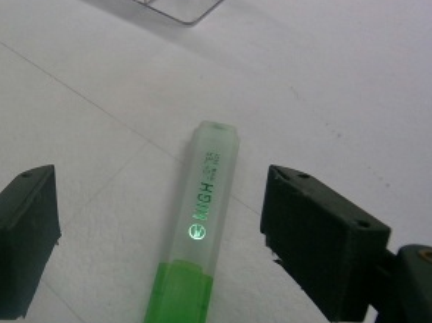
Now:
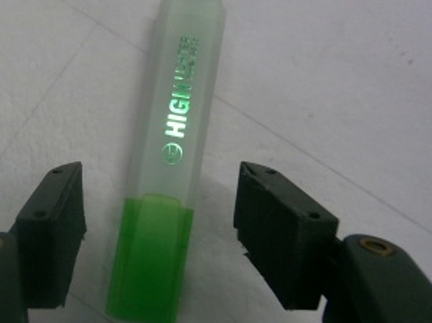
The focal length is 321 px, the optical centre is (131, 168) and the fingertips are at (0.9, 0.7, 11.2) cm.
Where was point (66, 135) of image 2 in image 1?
[117, 215]
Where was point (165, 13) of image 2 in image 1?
[196, 137]
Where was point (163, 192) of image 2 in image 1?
[189, 260]
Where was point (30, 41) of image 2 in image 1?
[99, 149]
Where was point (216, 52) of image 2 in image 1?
[233, 164]
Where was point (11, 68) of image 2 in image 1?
[83, 164]
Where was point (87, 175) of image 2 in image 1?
[129, 246]
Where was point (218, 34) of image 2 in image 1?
[234, 153]
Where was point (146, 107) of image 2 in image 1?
[179, 197]
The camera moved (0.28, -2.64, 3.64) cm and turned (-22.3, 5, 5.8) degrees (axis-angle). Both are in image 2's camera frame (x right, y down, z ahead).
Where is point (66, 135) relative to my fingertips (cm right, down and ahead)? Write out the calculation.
In image 1: (117, 215)
Lens distortion: small
Corrected for the turn = (117, 215) rotated by (22.3, -5, -5.8) degrees = (86, 91)
Disparity in y = 91 - 135 = -44 px
Pixels from centre = 91 - 168 = -77 px
Depth = (focal length × move down - pixels from centre × move ahead) / disparity = (321 × (-2.64) - (-77) × 3.64) / (-44) = (-847.44 - (-280.28)) / (-44) = -567.16 / (-44) = 12.9 cm
Right of the camera = (x - centre x) × depth / focal length = (66 - 131) × 12.9 / 321 = -2.6 cm
Down from the camera = (y - centre y) × depth / focal length = (135 - 168) × 12.9 / 321 = -1.3 cm
Offset = (right, down, depth) - fingertips = (-2.6, -1.3, 12.9) - (0.9, 0.7, 11.2) = (-3.5, -2.0, 1.7) cm
Between the fingers? no
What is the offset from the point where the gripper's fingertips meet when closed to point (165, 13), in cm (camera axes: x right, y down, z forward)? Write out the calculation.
In image 1: (196, 137)
Lens distortion: small
Corrected for the turn = (196, 137) rotated by (22.3, -5, -5.8) degrees = (163, -6)
Disparity in y = -6 - 13 = -19 px
Pixels from centre = -6 - 168 = -174 px
Depth = (focal length × move down - pixels from centre × move ahead) / disparity = (321 × (-2.64) - (-174) × 3.64) / (-19) = (-847.44 - (-633.36)) / (-19) = -214.08 / (-19) = 11.3 cm
Right of the camera = (x - centre x) × depth / focal length = (165 - 131) × 11.3 / 321 = 1.2 cm
Down from the camera = (y - centre y) × depth / focal length = (13 - 168) × 11.3 / 321 = -5.5 cm
Offset = (right, down, depth) - fingertips = (1.2, -5.5, 11.3) - (0.9, 0.7, 11.2) = (0.3, -6.2, 0.1) cm
Between the fingers? no
